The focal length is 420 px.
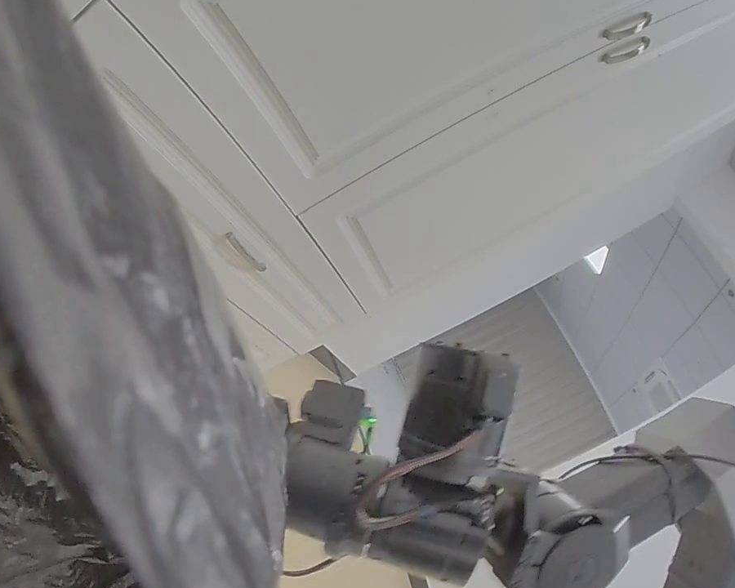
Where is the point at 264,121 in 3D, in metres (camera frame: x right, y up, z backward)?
(-0.113, 0.210, -0.489)

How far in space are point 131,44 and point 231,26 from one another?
0.333 feet

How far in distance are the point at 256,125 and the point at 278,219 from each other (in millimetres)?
164

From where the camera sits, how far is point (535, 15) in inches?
20.78

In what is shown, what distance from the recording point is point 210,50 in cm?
39.2

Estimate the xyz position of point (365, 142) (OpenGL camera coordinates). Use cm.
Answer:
(0.4, 20.6, -58.6)

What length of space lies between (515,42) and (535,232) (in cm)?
48.5

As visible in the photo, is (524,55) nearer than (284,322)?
Yes

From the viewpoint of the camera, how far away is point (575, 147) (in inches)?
31.05

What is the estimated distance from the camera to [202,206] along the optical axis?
541 millimetres

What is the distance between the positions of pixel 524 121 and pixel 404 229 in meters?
0.267

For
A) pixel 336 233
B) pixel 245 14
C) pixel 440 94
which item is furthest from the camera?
pixel 336 233

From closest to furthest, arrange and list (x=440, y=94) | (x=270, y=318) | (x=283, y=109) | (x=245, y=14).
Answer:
(x=245, y=14), (x=283, y=109), (x=440, y=94), (x=270, y=318)

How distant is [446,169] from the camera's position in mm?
698

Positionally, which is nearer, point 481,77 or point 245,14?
point 245,14

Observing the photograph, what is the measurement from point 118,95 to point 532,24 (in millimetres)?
526

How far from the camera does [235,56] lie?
412 millimetres

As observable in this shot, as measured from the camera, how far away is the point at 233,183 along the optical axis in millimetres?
537

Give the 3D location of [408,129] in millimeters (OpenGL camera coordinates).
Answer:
(65, 227, -600)

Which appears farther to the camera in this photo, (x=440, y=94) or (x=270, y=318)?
(x=270, y=318)

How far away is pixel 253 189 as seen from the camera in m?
0.559

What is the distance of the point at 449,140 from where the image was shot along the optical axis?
0.649 metres

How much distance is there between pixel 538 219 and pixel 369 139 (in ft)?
1.664
